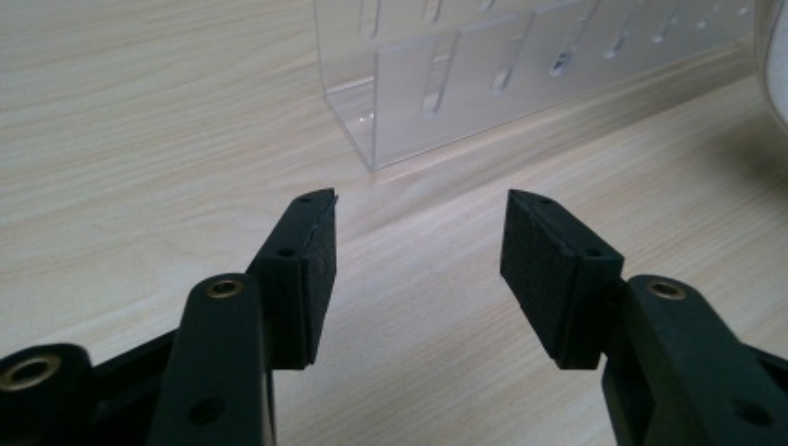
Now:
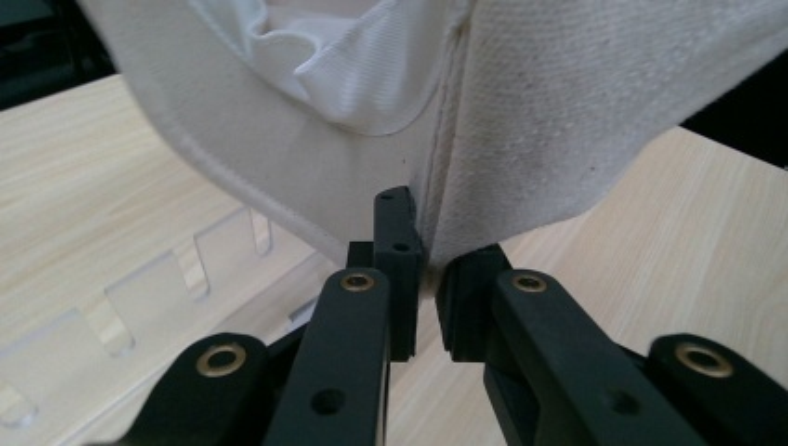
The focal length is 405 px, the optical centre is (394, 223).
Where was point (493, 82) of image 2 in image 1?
out of view
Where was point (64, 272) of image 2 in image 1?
out of view
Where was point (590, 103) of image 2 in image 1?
out of view
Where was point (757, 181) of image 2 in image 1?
out of view
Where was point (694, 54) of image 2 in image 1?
out of view
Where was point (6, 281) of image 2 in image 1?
out of view
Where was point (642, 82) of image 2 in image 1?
out of view
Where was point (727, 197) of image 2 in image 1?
out of view
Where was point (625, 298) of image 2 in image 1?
out of view
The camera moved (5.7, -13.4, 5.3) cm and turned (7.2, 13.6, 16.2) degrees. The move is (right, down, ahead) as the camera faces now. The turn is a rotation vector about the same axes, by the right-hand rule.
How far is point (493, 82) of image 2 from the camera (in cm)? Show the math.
Match in image 1: out of view, so can't triangulate
Estimated depth ≈ 6.5 cm
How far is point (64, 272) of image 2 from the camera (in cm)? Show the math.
Match in image 1: out of view, so can't triangulate
Estimated depth ≈ 23.4 cm
